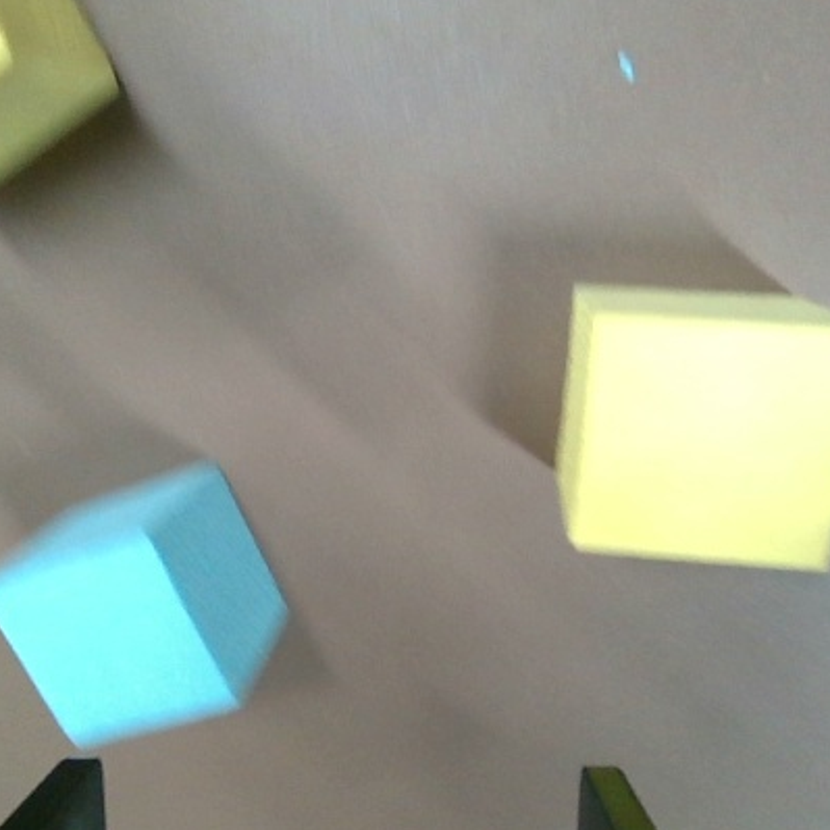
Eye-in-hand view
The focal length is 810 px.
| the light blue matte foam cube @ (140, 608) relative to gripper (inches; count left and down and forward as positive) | (2.5, -1.0, 2.9) |
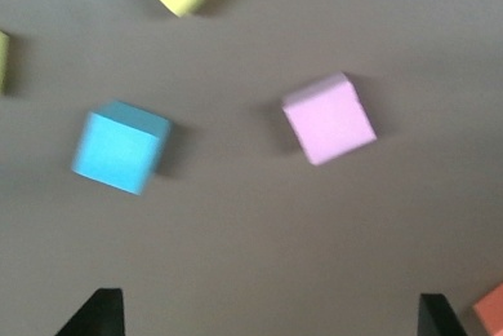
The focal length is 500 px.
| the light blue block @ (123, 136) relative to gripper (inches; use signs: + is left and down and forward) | (6.1, -1.2, 11.5) |
